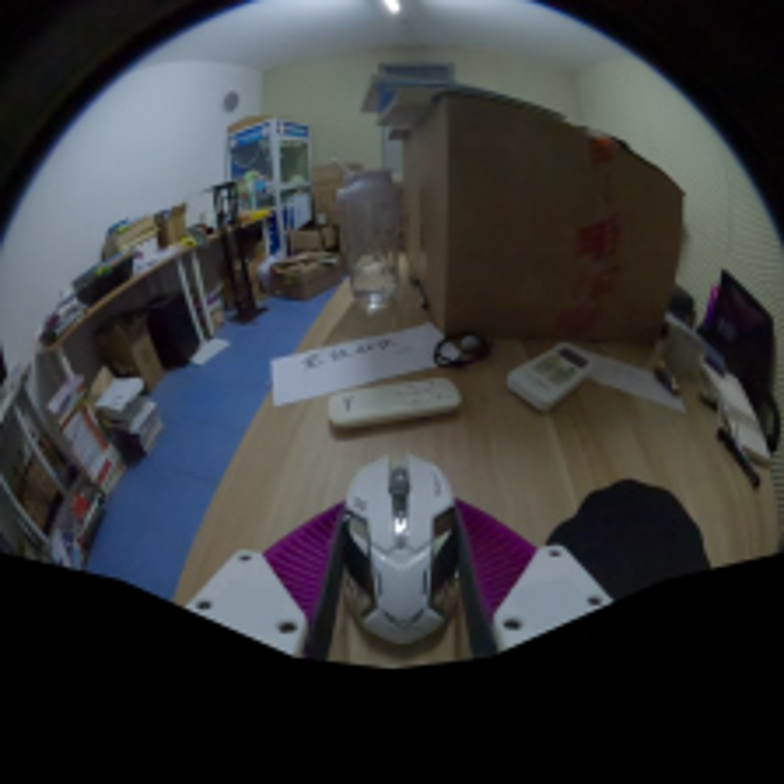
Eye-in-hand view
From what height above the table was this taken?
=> Approximately 194 millimeters
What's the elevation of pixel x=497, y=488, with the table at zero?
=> Approximately 0 millimeters
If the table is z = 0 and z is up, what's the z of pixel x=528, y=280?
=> Approximately 85 millimeters
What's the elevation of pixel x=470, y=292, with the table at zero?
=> Approximately 64 millimeters
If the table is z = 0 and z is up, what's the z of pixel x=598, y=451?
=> Approximately 0 millimeters
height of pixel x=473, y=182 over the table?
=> Approximately 197 millimeters
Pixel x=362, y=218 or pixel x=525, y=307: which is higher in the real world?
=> Pixel x=362, y=218
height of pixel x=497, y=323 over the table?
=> Approximately 24 millimeters
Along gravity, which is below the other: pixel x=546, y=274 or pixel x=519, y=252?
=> Pixel x=546, y=274
